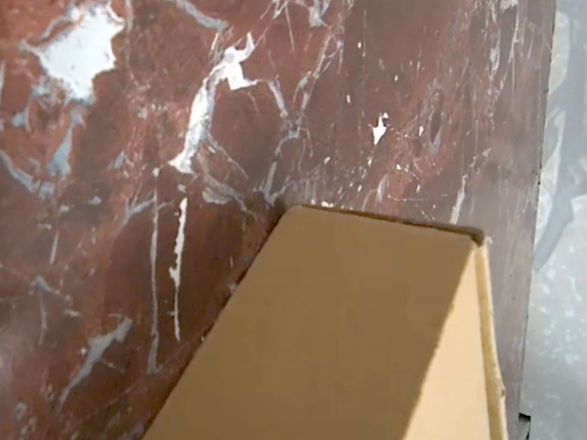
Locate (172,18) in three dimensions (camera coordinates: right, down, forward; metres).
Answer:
(-0.026, -0.041, 0.125)

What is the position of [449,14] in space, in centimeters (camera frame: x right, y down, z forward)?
(6.9, -9.2, 30.5)

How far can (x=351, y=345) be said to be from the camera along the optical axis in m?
0.15

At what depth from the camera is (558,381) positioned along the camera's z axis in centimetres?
69.7

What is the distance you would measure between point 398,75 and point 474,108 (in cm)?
12.6

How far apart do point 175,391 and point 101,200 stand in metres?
0.05

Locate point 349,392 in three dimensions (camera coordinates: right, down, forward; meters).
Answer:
(0.010, 0.033, 0.138)

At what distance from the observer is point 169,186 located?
0.435 ft

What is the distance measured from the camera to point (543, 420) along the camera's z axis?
71.0 centimetres

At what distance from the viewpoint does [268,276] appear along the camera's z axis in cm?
16.5

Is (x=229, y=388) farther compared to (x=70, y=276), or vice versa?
(x=229, y=388)

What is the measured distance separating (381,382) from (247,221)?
5.0 cm

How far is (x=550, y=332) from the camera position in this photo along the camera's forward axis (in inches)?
27.17

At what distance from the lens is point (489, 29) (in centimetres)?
37.9

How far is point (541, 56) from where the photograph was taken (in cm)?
53.6

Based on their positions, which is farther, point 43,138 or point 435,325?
point 435,325

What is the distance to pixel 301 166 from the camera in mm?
189

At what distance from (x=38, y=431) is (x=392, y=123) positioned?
0.19 meters

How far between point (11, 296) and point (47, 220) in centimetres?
1.4

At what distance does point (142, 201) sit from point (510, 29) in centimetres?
36.2
